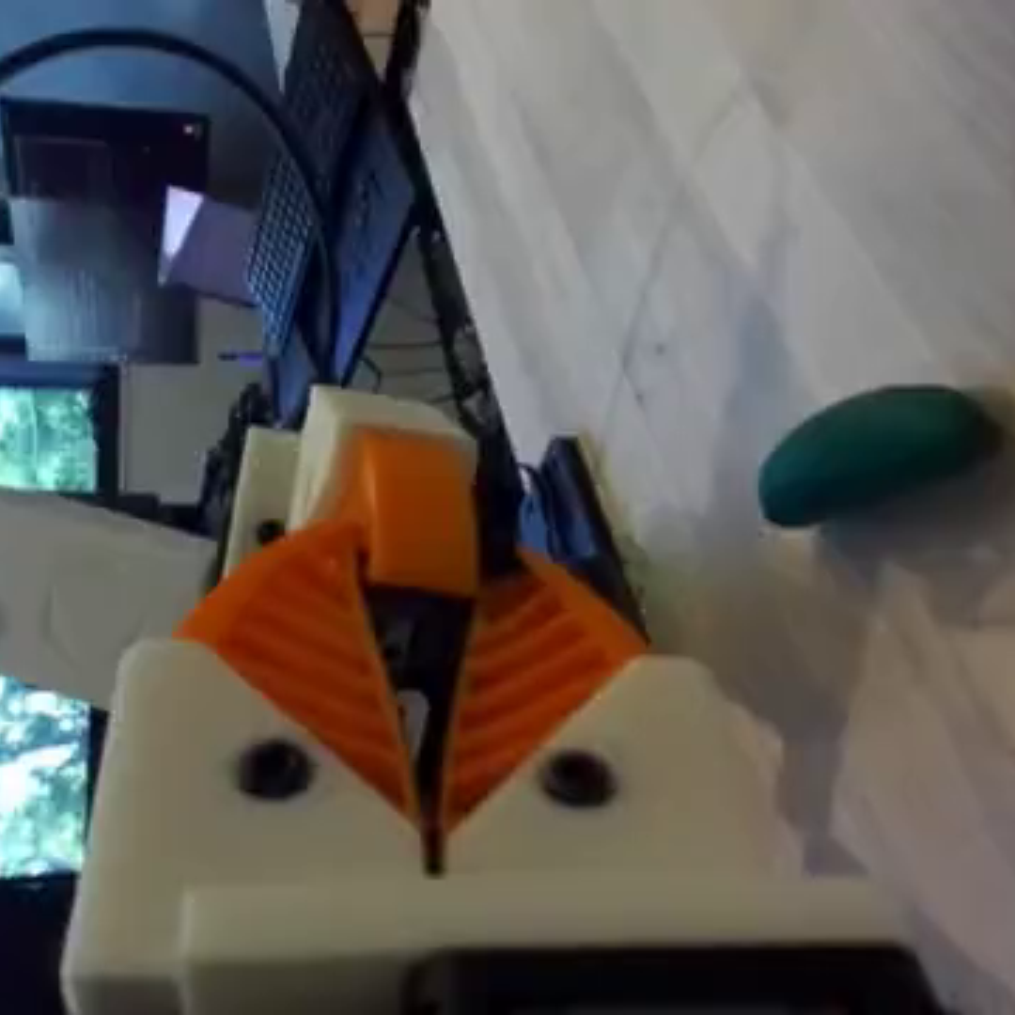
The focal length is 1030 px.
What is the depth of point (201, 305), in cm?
215.3
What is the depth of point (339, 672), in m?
0.165
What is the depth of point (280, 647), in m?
0.168
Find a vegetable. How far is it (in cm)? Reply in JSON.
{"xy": [875, 449], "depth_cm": 27.8}
